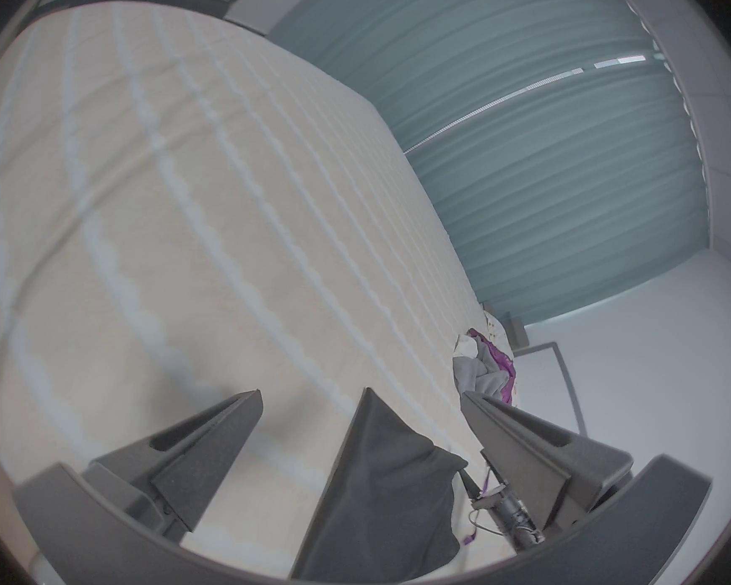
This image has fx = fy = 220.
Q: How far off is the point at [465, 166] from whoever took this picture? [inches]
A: 48
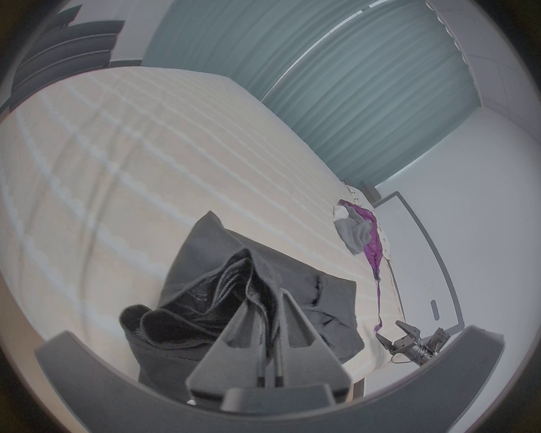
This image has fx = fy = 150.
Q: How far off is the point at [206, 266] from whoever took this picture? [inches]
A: 6
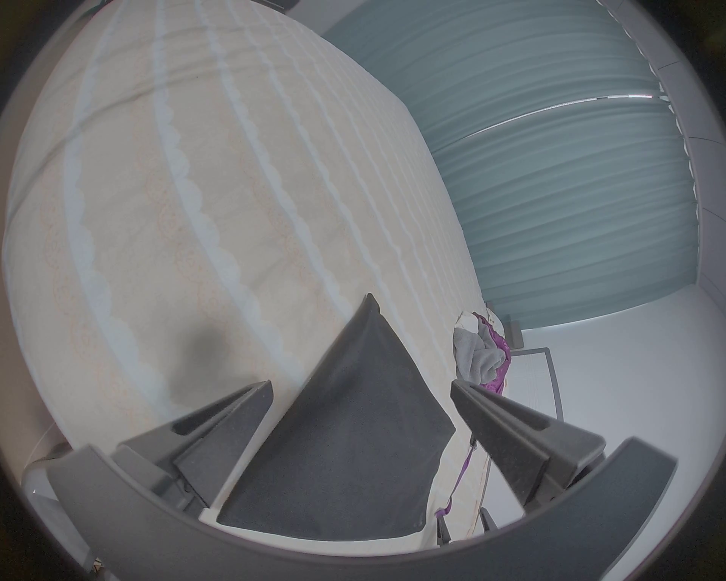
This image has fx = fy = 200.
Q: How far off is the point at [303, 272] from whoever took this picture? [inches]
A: 6
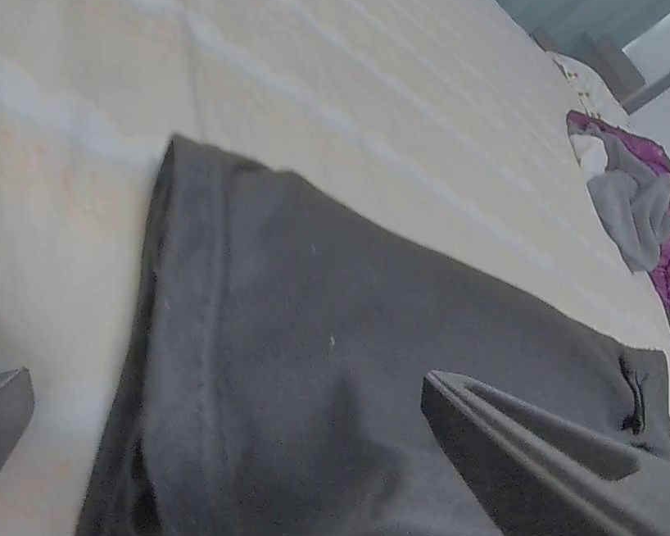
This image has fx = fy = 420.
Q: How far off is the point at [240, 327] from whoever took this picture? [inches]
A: 5
